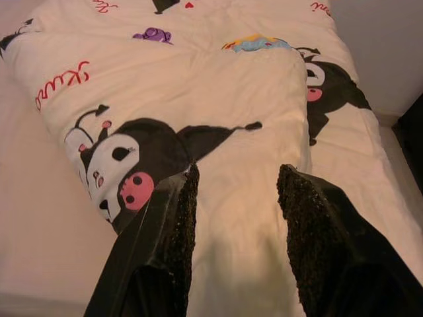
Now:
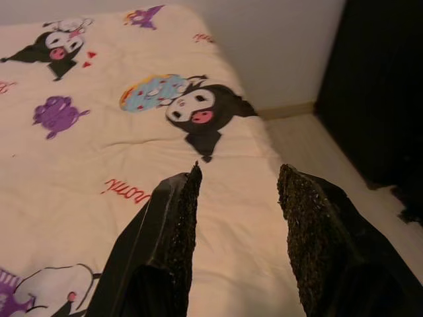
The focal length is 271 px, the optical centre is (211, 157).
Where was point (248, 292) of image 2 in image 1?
hidden
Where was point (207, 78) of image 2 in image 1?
[319, 53]
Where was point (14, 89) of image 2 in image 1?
[115, 11]
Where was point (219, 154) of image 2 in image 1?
[323, 140]
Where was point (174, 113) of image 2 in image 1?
hidden
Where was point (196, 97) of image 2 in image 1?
[306, 70]
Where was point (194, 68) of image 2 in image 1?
[305, 39]
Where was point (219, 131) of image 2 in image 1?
[326, 114]
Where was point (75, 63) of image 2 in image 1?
[178, 0]
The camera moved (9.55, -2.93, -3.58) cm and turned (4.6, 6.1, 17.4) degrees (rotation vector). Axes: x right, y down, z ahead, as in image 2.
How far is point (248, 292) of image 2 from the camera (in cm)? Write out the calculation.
In image 1: hidden, so can't triangulate
Depth: about 28.8 cm
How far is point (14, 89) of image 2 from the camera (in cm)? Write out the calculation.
In image 1: (115, 11)
Lens distortion: small
Corrected for the turn = (115, 11) rotated by (-4.6, -6.1, -17.4) degrees = (48, 71)
Disparity in x = 48 - 14 = 34 px
Pixels from centre = 48 - 211 = -163 px
Depth = (focal length * move right - pixels from centre * move ahead) / disparity = (271 * 9.55 - (-163) * (-3.58)) / 34 = (2588.05 - 583.54) / 34 = 2004.51 / 34 = 59.0 cm
